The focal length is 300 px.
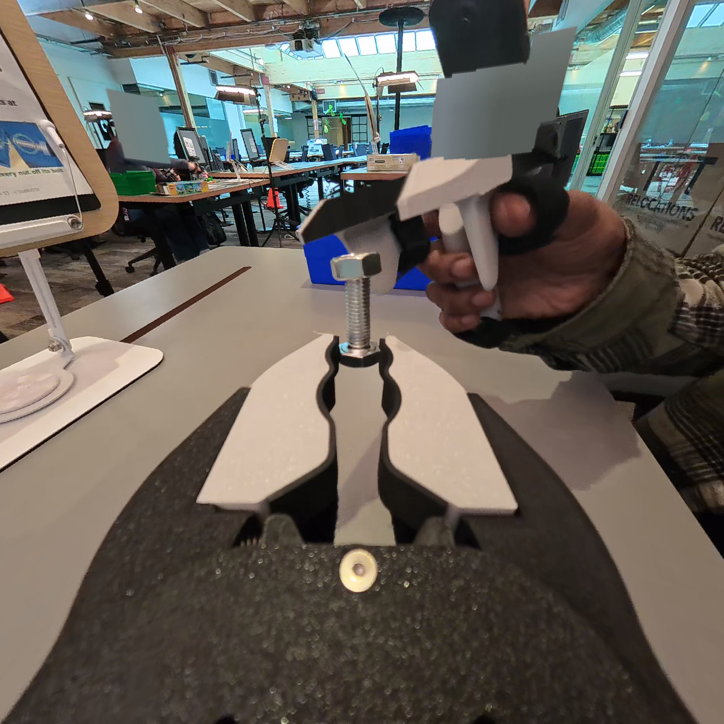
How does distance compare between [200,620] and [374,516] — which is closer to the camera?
[200,620]

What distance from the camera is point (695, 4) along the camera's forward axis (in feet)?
8.230

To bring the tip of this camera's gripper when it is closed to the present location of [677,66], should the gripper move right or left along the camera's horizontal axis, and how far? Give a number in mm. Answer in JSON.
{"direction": "right", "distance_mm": 2805}

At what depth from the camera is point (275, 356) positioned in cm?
37.7

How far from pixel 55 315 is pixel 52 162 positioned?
0.510 feet

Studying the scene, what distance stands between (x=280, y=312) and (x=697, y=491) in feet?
1.727

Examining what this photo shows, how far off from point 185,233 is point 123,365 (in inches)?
108.56

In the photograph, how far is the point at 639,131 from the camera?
9.773ft

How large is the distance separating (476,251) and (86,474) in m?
0.324

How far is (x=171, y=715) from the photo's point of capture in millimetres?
36

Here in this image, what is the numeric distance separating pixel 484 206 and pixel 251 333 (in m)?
0.367

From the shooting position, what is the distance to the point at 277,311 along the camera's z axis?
483 millimetres

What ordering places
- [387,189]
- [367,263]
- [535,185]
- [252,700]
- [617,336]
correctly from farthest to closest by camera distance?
1. [617,336]
2. [387,189]
3. [535,185]
4. [367,263]
5. [252,700]

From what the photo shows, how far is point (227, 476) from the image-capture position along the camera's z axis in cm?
6.8

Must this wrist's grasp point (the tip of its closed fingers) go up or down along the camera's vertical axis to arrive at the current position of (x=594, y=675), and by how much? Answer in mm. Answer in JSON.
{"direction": "down", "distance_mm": 51}

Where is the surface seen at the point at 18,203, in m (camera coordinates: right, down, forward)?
(-0.303, -0.140, 0.268)

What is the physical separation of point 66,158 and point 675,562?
581 mm

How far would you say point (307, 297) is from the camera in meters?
0.527

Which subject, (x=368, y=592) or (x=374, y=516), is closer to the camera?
(x=368, y=592)

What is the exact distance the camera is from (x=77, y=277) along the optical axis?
2843 mm

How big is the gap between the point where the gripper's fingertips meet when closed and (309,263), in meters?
0.454

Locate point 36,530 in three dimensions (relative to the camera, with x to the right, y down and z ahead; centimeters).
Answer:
(-22.3, 11.5, 20.8)

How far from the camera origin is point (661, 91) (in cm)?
283.9

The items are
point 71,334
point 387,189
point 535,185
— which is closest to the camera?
point 535,185

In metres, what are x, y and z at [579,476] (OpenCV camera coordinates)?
(0.168, 0.089, 0.235)

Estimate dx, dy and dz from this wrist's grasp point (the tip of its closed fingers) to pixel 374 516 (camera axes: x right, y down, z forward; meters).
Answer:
(0.009, 0.118, 0.069)
